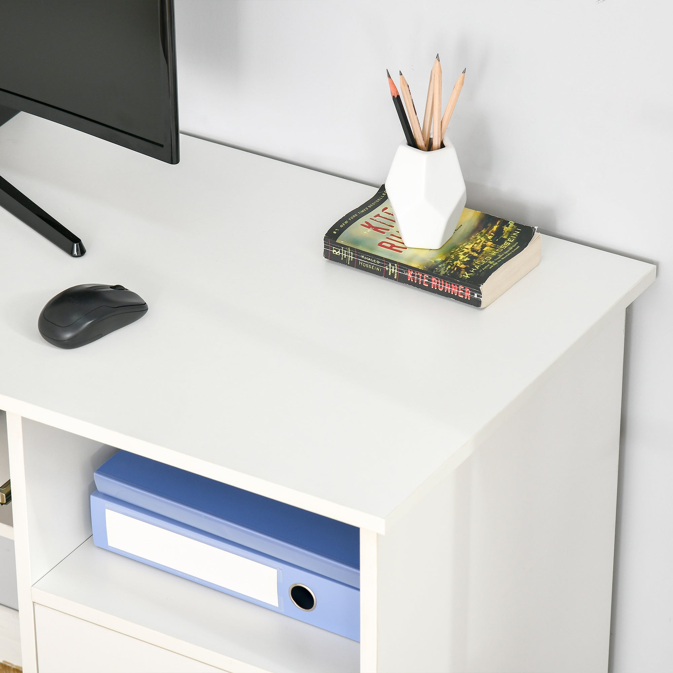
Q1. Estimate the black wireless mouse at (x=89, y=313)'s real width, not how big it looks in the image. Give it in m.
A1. 0.051 metres

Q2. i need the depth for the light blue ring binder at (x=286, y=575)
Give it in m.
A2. 1.345 metres

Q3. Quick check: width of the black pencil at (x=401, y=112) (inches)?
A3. 0.3 inches

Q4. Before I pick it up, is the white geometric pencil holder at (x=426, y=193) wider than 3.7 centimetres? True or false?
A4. True

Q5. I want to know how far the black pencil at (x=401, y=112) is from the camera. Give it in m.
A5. 1.435 metres

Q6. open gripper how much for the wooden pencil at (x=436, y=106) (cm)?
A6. 0.8 centimetres

